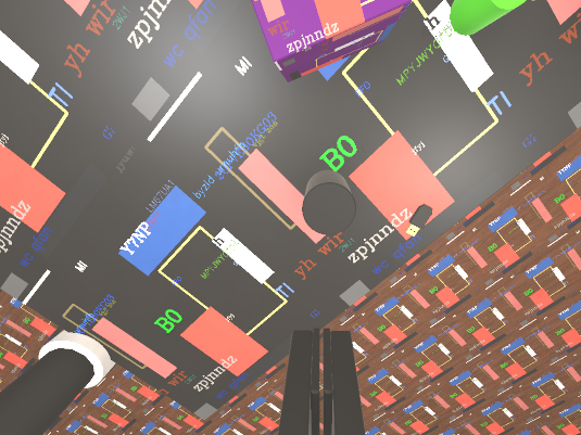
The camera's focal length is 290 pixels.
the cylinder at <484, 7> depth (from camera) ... 23 cm
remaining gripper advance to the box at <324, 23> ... 17 cm
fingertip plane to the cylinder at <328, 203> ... 19 cm
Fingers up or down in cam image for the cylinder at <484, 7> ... Up
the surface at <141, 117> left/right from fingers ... 19 cm to the left
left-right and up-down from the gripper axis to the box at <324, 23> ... 0 cm to the right, then 13 cm up
